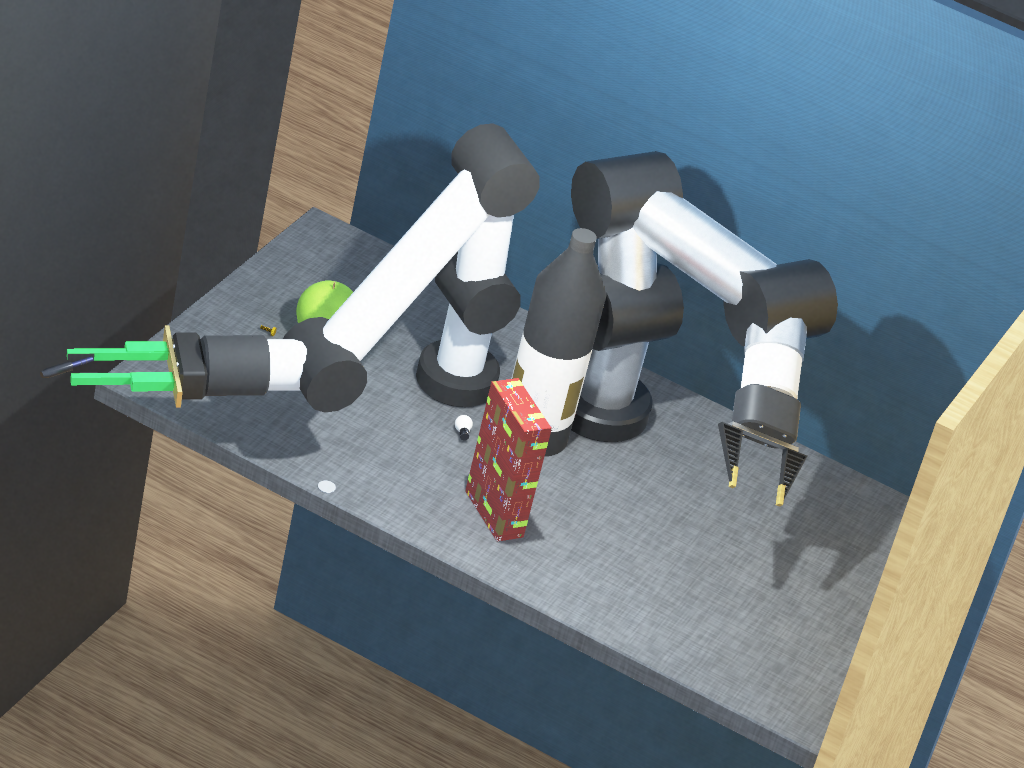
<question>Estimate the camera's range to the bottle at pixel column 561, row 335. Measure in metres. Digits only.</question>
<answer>3.77</answer>
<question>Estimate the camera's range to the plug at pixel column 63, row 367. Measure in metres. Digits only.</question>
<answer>3.65</answer>
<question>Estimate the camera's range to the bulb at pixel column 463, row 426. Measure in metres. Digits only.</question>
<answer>3.87</answer>
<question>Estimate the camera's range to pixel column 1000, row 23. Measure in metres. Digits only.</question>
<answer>3.77</answer>
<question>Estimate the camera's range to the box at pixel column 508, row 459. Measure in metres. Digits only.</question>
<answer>3.68</answer>
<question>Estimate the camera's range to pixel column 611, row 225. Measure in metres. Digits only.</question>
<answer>3.78</answer>
